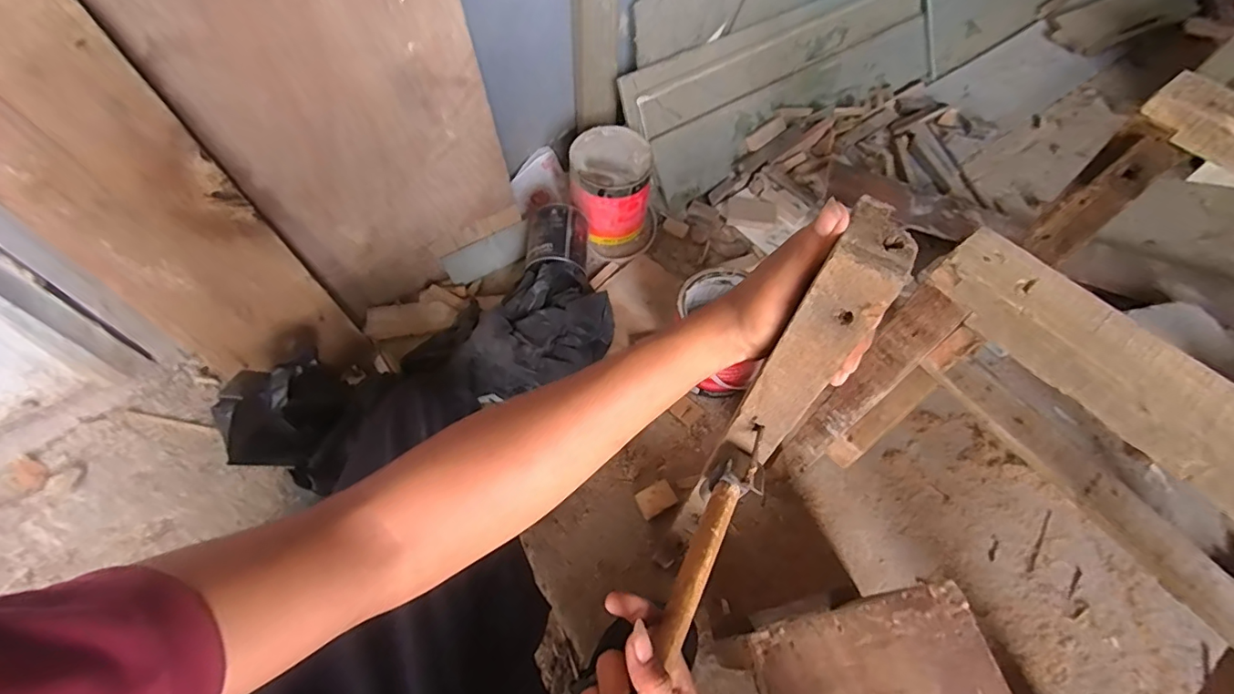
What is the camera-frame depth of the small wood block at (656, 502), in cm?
76.6
